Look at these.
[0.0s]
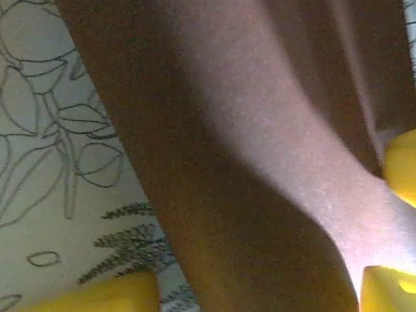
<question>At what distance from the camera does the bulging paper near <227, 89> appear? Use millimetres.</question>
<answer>93</answer>
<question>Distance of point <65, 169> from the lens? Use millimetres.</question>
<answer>85</answer>
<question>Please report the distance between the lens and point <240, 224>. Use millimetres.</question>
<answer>102</answer>
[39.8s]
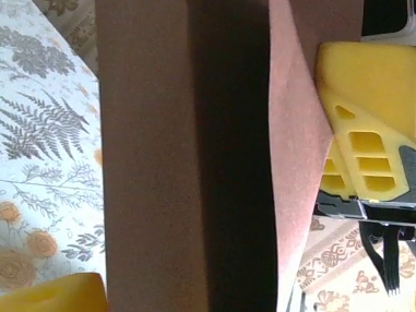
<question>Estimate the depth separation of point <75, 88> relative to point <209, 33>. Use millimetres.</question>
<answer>532</answer>
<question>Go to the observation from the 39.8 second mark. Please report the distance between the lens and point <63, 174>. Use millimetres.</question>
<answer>473</answer>
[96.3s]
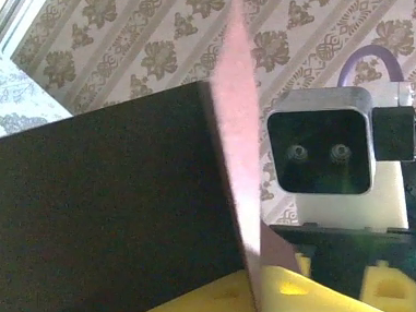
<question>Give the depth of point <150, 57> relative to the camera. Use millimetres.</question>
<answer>749</answer>
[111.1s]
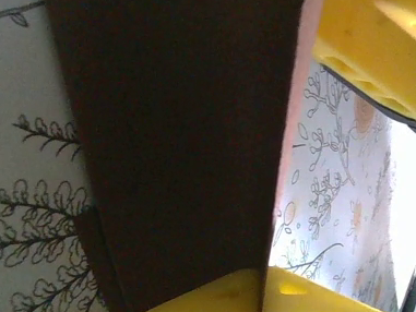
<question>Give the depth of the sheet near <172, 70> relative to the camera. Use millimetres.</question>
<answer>91</answer>
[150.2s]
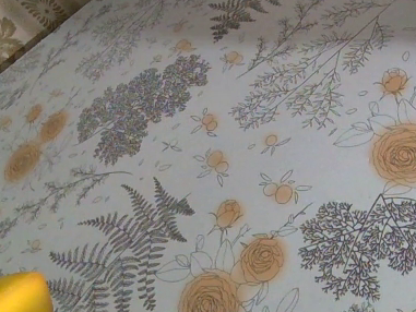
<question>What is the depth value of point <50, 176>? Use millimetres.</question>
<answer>378</answer>
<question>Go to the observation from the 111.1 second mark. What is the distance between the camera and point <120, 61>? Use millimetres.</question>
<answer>83</answer>
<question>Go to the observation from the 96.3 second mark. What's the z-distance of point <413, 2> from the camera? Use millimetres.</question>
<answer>609</answer>
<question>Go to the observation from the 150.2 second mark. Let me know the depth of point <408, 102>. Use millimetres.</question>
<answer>258</answer>
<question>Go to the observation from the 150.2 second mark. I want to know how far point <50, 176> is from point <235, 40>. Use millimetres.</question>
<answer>196</answer>
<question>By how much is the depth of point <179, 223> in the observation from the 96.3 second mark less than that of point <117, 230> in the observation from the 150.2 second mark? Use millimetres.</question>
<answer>229</answer>
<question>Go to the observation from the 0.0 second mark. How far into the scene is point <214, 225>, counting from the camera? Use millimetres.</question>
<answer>100</answer>
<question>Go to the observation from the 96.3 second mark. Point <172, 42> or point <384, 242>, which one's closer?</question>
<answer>point <384, 242></answer>
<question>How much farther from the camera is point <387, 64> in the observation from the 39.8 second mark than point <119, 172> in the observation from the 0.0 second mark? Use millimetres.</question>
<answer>30</answer>
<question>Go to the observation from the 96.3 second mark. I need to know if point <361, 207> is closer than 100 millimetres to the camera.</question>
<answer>no</answer>
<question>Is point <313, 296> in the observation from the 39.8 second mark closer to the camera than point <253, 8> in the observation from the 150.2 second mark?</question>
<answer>no</answer>
